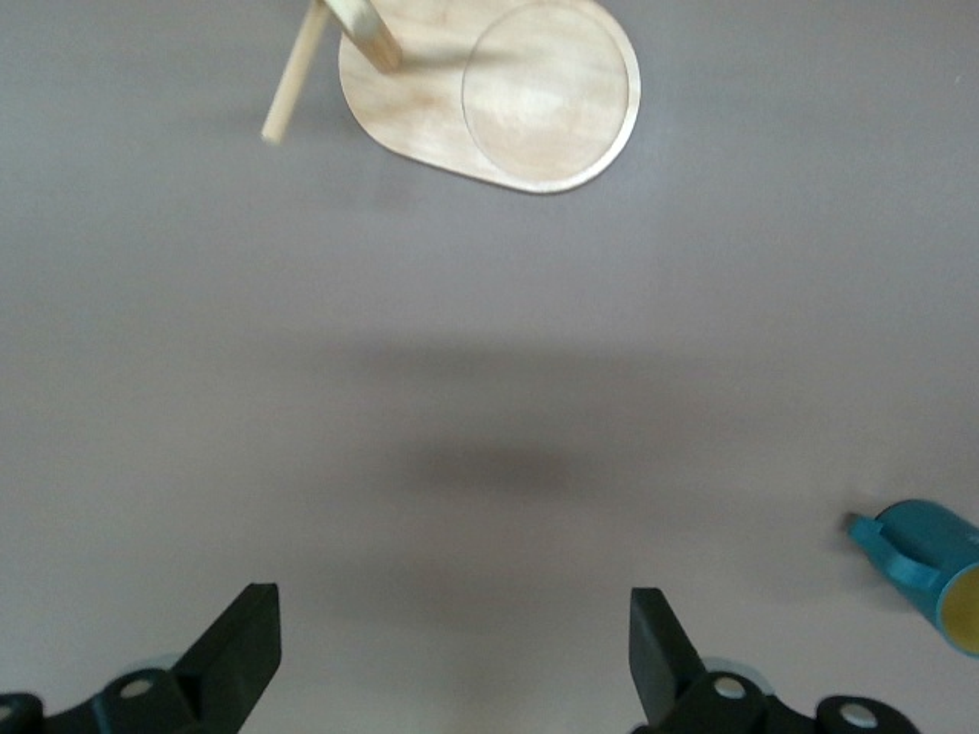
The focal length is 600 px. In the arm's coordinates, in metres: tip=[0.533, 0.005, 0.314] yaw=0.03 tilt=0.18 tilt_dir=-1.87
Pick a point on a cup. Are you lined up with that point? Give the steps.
Cup: pixel (920, 543)
Going straight down, the gripper lands at: (504, 348)
Gap right in the picture ≈ 0.310 m
Gap up in the picture ≈ -0.139 m
Picture right, in the arm's axes = (cos(yaw), sin(yaw)) = (cos(0.03), sin(0.03)) = (1.000, 0.030)
Picture up, in the arm's axes = (-sin(yaw), cos(yaw)) = (-0.030, 1.000)
Move = gap right × picture right + gap up × picture up = 0.310 × (1.000, 0.030) + (-0.139) × (-0.030, 1.000) = (0.314, -0.130) m
New position = tip + move = (0.533, 0.005) + (0.314, -0.130) = (0.847, -0.125) m
Distance to move = √(0.314² + (-0.130)²) = 0.340 m
Lined up (within 0.02 m)? 0.340 ≥ 0.02, so no
